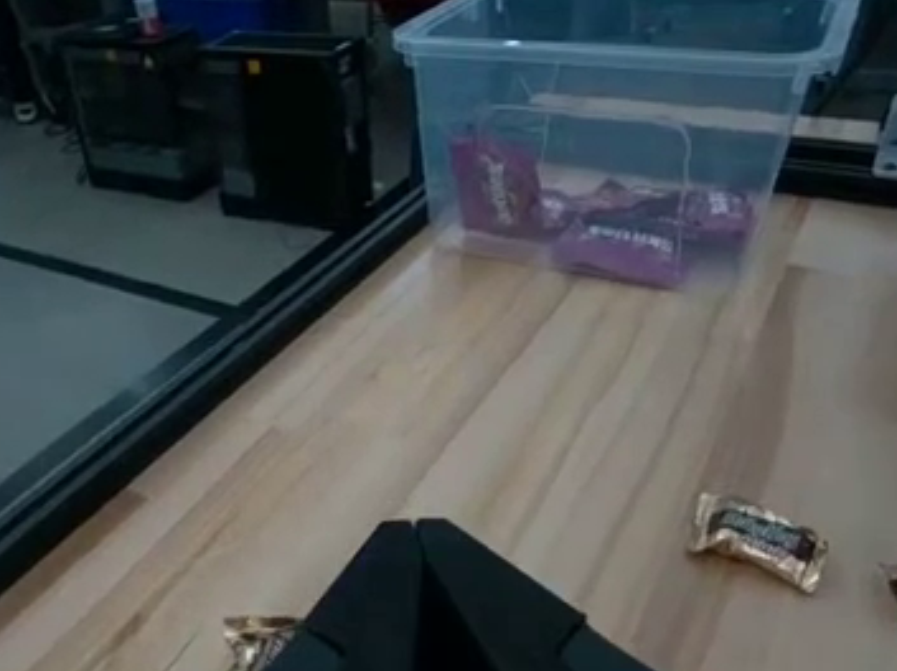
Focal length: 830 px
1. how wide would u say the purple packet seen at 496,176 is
2.1 inches
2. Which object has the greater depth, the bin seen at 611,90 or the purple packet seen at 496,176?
the purple packet
